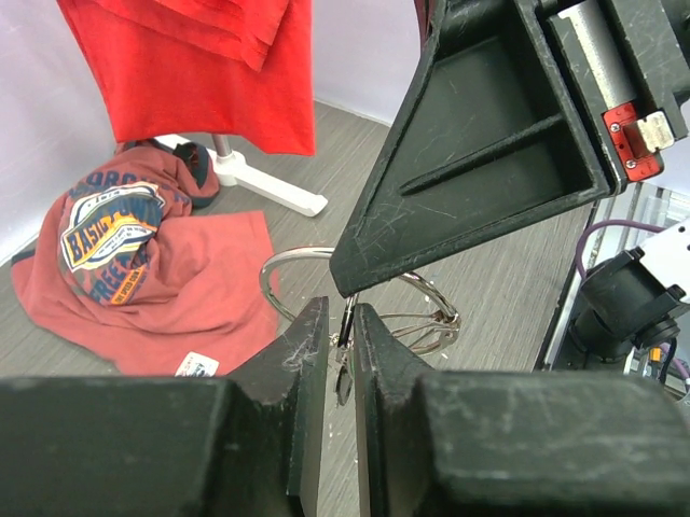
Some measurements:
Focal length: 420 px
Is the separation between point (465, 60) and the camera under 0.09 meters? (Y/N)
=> N.
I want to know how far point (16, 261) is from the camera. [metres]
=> 0.589 meters.
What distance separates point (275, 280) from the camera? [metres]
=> 0.573 meters.
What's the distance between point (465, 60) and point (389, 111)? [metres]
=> 0.683 meters.
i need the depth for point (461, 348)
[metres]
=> 0.511 meters.
